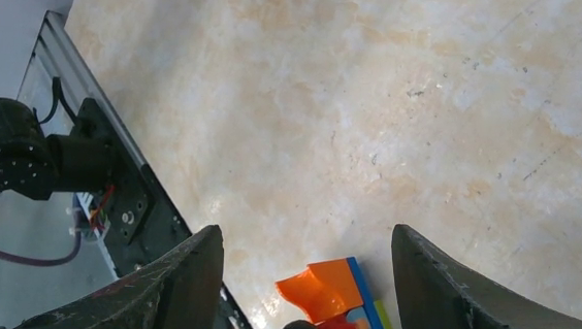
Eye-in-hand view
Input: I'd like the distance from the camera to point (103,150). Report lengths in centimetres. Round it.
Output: 51
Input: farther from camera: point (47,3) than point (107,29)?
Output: Yes.
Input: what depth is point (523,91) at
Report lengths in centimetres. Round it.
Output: 24
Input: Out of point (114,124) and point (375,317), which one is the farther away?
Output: point (114,124)
